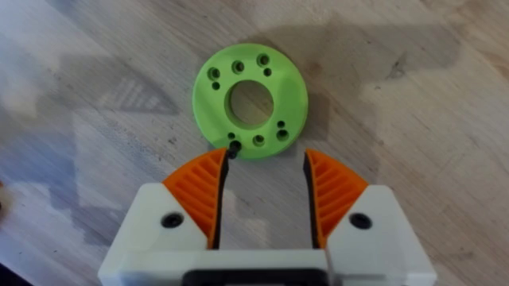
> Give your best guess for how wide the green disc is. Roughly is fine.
9 centimetres
